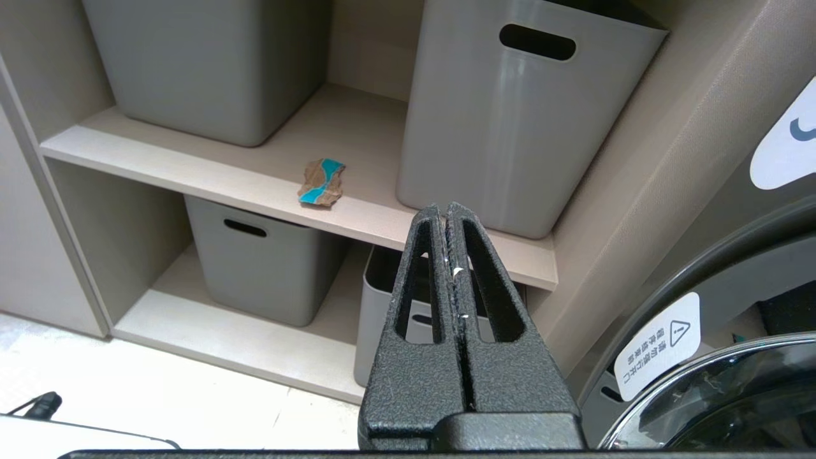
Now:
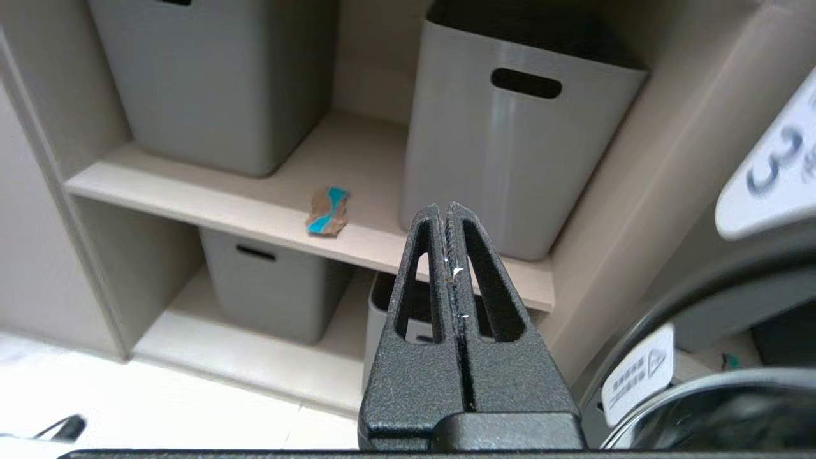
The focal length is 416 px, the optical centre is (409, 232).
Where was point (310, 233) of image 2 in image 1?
[302, 204]
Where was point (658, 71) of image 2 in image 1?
[679, 30]
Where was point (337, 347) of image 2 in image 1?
[329, 329]
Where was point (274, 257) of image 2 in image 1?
[264, 233]
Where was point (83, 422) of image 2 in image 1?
[57, 400]
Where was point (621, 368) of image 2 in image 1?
[636, 341]
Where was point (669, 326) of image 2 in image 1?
[693, 294]
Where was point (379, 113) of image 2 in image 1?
[376, 88]
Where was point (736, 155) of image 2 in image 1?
[769, 114]
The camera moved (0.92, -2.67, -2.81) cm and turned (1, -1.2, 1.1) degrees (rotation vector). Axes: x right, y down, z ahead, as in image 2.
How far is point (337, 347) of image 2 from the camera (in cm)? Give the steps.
Match in image 1: (329, 329)
Lens distortion: small
Corrected for the turn = (329, 329) rotated by (-1, 1.2, -1.1) degrees = (340, 338)
Shift in y = 338 - 347 = -9 px, too small to triangulate
Estimated depth ~ 94.3 cm
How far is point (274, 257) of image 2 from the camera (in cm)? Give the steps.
Match in image 1: (264, 233)
Lens distortion: small
Corrected for the turn = (264, 233) rotated by (-1, 1.2, -1.1) degrees = (274, 243)
Shift in y = 243 - 257 = -14 px
Pixels from centre = 243 - 232 = 11 px
Depth = (focal length * move down - pixels from centre * move ahead) / shift = (416 * (-2.67) - 11 * (-2.81)) / (-14) = (-1110.72 - (-30.91)) / (-14) = -1079.81 / (-14) = 77.1 cm
